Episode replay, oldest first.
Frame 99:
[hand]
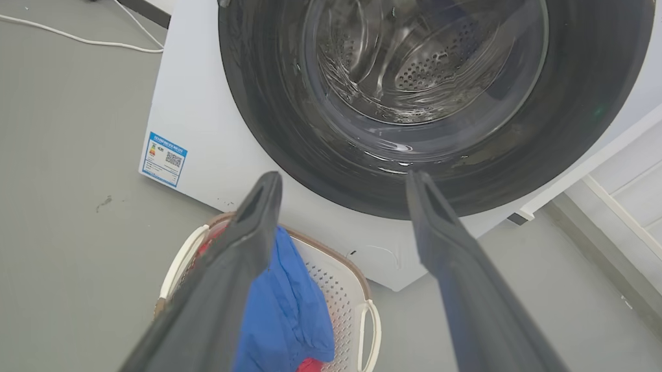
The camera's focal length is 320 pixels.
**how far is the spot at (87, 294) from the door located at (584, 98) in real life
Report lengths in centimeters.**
73.3 cm

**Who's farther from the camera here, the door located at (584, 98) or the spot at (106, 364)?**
The spot at (106, 364)

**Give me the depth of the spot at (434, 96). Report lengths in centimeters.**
47.1 cm

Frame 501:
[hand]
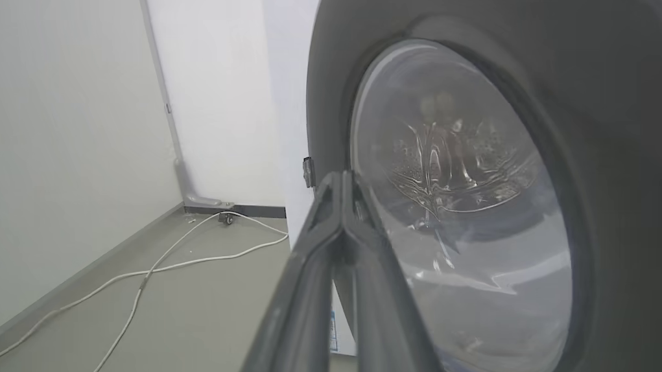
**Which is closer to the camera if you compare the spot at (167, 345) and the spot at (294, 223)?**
The spot at (294, 223)

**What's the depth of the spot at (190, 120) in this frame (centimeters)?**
124.0 cm

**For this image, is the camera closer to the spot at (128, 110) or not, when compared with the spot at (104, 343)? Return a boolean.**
False

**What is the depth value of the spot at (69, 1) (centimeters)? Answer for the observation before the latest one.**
88.7 cm

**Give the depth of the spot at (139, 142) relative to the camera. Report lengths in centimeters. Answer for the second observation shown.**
112.3 cm

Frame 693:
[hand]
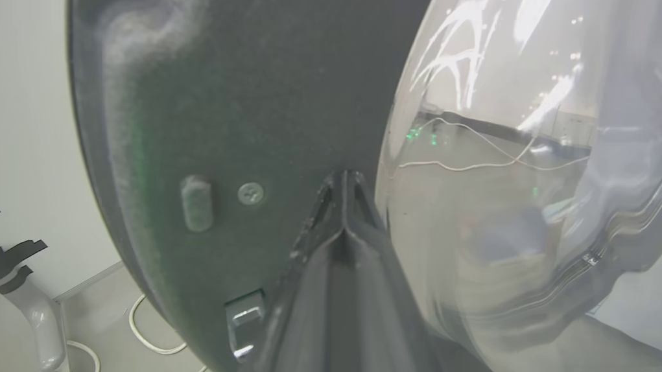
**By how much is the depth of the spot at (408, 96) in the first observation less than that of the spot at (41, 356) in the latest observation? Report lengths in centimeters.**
24.2 cm

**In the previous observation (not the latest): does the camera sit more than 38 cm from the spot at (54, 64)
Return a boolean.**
True

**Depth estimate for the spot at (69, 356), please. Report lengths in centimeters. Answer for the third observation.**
75.8 cm

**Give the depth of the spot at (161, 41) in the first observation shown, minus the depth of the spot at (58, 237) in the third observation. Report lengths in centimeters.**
15.0 cm

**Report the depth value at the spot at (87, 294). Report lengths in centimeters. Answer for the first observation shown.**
49.9 cm

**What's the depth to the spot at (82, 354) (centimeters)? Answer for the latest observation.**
75.2 cm

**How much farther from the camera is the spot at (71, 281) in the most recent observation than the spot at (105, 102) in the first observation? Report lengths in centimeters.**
12.7 cm

